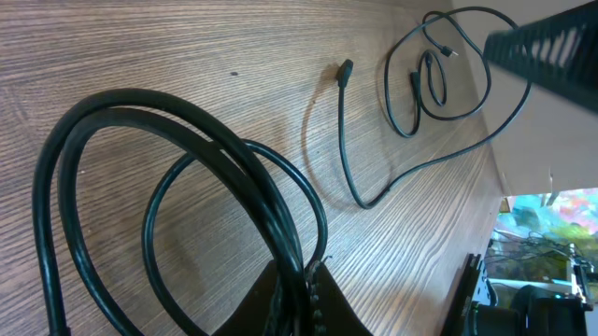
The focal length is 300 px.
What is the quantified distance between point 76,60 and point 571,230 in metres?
2.834

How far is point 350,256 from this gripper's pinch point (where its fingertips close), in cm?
24.4

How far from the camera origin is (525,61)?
0.591ft

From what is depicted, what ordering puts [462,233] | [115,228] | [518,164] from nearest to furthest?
[115,228] < [462,233] < [518,164]

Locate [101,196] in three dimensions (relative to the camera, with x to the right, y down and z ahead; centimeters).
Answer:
(-11.4, 1.6, 17.2)

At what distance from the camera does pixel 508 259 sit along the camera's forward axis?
91.56 inches

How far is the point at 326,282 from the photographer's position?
0.076 meters

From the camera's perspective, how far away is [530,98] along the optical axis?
0.746 metres

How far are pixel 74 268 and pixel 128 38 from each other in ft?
0.469

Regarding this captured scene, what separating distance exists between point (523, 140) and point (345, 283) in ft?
2.446

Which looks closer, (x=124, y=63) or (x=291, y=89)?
(x=124, y=63)

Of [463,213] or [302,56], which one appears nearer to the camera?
[302,56]

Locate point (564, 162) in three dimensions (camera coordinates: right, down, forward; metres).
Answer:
(0.667, -0.015, 0.755)

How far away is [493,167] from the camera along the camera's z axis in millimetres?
821

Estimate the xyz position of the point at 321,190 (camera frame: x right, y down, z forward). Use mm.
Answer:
(22, 22, 307)

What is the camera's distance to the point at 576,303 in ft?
1.255

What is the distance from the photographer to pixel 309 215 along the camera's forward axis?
0.290 m

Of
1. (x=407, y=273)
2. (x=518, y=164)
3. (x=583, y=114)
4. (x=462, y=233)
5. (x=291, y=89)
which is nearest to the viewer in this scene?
(x=291, y=89)

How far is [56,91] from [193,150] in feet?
0.472

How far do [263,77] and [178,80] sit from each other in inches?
3.21

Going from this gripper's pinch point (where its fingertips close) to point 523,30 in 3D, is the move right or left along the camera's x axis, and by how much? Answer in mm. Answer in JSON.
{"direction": "right", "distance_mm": 134}

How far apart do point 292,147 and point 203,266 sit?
0.434 feet

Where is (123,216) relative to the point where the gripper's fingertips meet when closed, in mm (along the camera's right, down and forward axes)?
(-104, -6, 84)

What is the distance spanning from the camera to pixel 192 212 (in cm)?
20.9

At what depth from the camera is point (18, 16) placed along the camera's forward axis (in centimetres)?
15.9

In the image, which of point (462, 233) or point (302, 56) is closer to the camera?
point (302, 56)

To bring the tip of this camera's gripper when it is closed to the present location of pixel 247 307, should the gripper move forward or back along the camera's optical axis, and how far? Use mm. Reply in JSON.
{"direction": "back", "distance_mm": 32}
